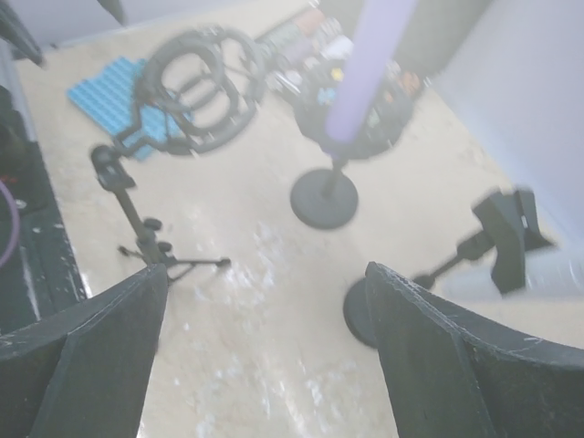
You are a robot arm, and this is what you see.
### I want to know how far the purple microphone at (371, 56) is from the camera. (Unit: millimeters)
Roughly 323 millimetres

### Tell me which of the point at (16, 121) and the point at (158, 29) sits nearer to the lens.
The point at (16, 121)

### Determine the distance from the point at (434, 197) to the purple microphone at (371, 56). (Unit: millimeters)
Roughly 406 millimetres

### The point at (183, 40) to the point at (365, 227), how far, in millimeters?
Roughly 440 millimetres

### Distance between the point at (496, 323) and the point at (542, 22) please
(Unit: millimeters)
Roughly 687 millimetres

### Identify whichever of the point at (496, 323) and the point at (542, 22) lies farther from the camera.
The point at (542, 22)

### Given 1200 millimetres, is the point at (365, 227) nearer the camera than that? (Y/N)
Y

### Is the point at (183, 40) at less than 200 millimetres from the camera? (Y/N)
N

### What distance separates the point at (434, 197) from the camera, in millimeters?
Roughly 678 millimetres

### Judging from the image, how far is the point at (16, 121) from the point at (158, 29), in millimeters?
Roughly 323 millimetres

